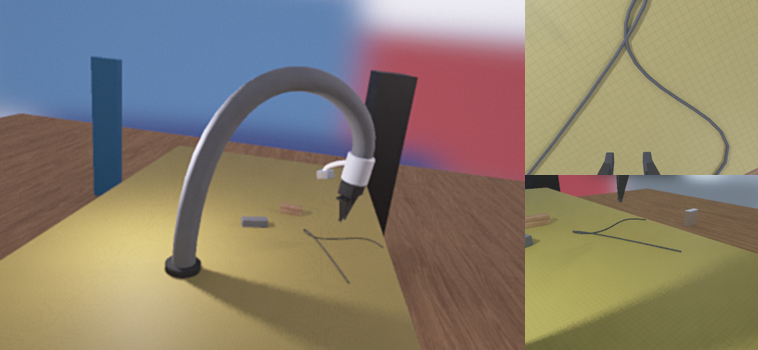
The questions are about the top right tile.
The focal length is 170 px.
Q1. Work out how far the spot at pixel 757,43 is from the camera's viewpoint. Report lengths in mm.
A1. The depth is 197 mm.

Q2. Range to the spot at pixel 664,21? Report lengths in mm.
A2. Close to 185 mm.

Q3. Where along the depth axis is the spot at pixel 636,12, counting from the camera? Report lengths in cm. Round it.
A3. It's 18 cm away.

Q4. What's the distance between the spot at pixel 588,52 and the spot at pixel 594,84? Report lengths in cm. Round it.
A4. Best guess: 4 cm.

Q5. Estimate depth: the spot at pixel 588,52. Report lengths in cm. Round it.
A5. I'd estimate 19 cm.

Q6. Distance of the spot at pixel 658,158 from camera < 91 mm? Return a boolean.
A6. false

